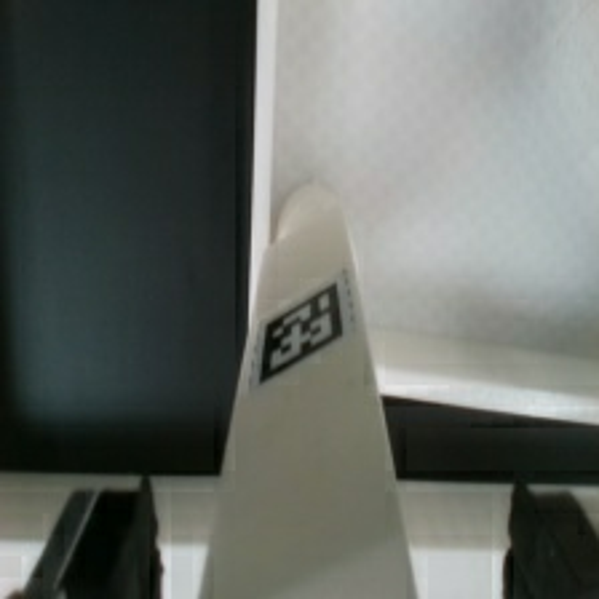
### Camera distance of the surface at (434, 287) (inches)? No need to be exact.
8 in

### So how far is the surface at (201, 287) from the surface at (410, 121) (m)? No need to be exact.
0.10 m

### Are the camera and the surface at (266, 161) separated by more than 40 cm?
no

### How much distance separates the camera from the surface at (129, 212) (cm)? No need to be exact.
19 cm

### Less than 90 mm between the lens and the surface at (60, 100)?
no

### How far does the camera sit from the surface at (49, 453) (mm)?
210 mm

